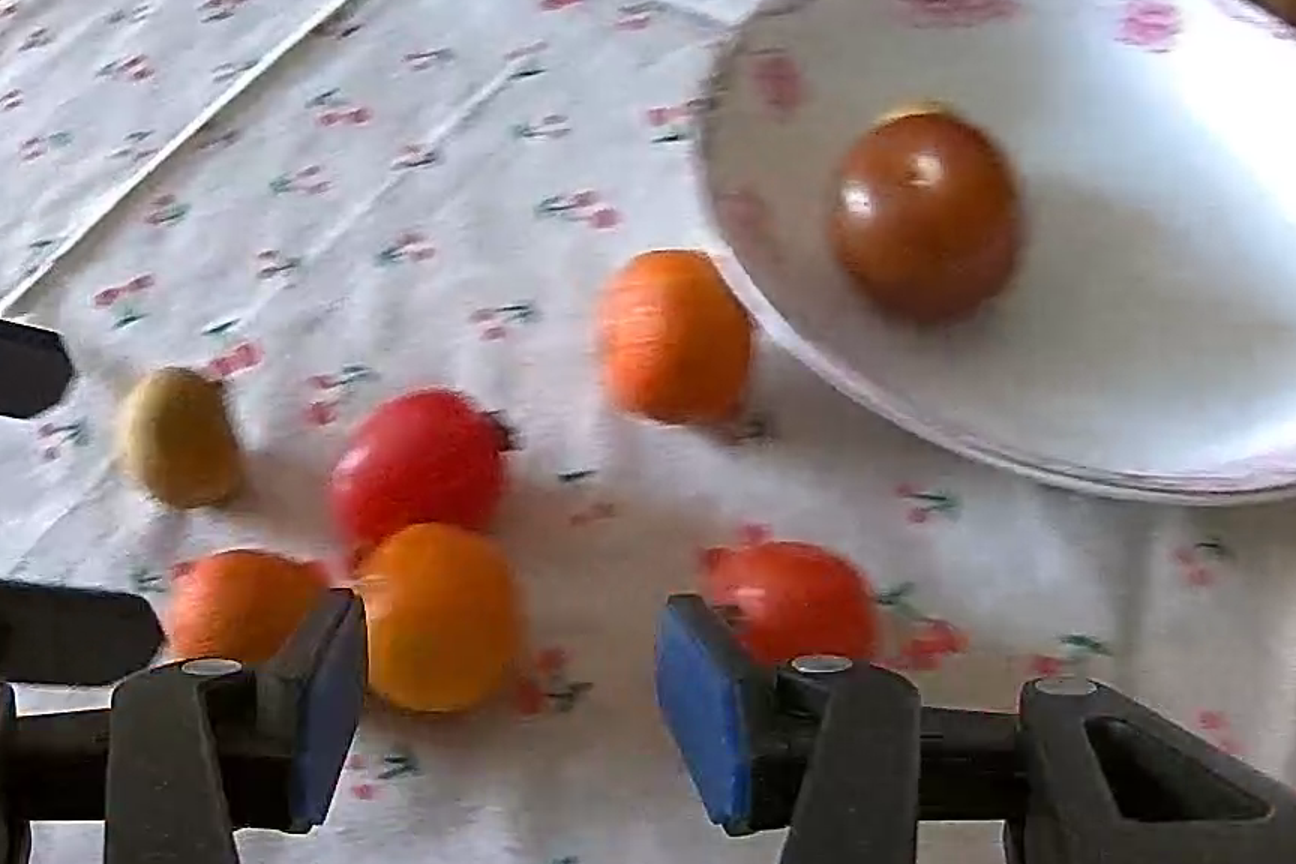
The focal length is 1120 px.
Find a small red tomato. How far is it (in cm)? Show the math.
Position in the image: (422, 458)
Opposite edges: (332, 475), (505, 453)
Span in pixels = sqrt((505 - 332)^2 + (475 - 453)^2) = 174 px
Actual span: about 3.2 cm
Distance from the camera = focal length * actual span / span in pixels = 1120 * 3.2 / 174 = 20.6 cm
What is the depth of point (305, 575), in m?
0.188
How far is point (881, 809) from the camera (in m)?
0.074
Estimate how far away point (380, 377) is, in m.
0.244
